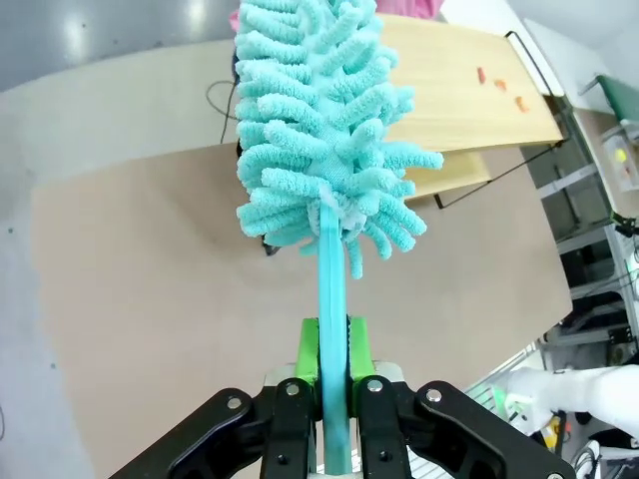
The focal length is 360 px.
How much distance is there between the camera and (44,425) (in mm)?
401

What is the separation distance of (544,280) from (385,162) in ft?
3.22

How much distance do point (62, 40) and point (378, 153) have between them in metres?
1.80

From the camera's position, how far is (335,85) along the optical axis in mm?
130

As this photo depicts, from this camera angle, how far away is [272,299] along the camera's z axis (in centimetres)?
60.2

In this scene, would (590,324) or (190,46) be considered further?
(590,324)

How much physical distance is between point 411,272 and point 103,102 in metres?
1.38

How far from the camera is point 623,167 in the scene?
64.80 inches

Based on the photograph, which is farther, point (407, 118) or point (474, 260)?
point (474, 260)

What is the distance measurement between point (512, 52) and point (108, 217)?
28.79 inches

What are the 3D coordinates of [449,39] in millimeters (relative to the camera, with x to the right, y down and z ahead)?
(168, -296, 412)

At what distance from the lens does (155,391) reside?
493 mm

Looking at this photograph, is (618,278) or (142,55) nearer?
(142,55)

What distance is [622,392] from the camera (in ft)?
1.88

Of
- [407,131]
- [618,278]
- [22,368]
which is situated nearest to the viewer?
[407,131]

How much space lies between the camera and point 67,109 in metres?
1.13

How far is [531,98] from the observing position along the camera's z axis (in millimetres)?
459

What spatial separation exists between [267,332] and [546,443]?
0.93 metres

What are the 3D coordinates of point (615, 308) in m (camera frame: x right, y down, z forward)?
(1.892, 0.347, 1.809)

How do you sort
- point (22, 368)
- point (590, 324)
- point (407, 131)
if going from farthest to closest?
point (590, 324) → point (22, 368) → point (407, 131)

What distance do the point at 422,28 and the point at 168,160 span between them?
0.47 m

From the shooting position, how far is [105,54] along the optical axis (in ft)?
4.09

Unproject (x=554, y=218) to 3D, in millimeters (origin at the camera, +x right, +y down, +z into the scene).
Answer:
(1802, -299, 2451)
